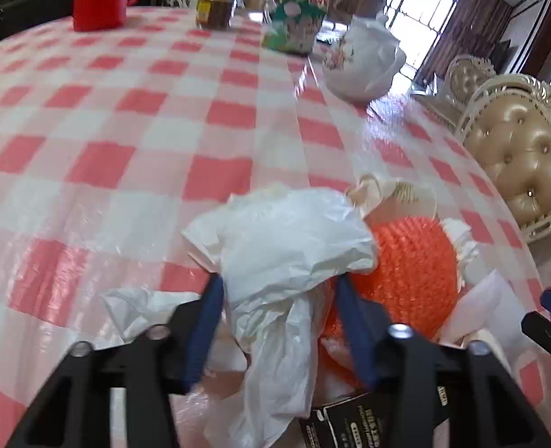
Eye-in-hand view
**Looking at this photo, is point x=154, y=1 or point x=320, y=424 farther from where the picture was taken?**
Probably point x=154, y=1.

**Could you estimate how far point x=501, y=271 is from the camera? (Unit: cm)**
Depth: 26.3 cm.

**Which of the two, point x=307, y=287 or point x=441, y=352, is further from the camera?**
Point x=307, y=287 sits farther back.

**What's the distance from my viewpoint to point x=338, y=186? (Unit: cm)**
About 26.5 cm.

